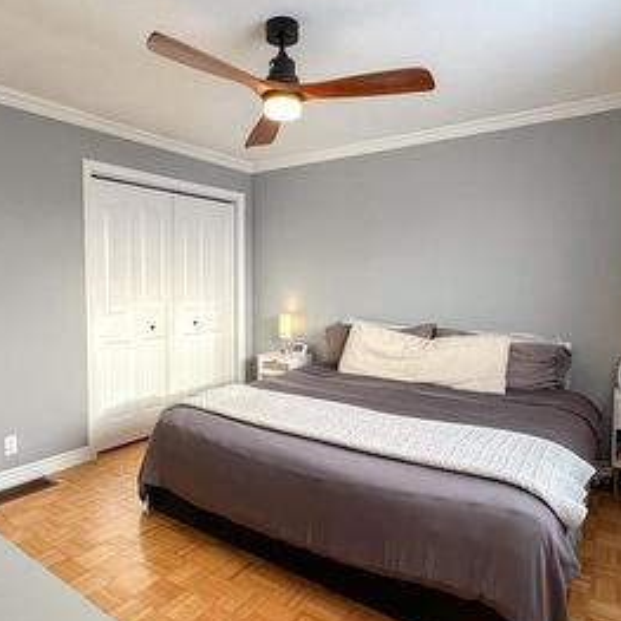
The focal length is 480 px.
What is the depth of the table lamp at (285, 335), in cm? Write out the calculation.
Opposite edges: (285, 311), (285, 354)
Physical span ≈ 37.3 cm
Apparent span = 354 - 311 = 43 px
Distance = focal length · physical span / apparent span = 480 · 37.3 / 43 = 416.4 cm
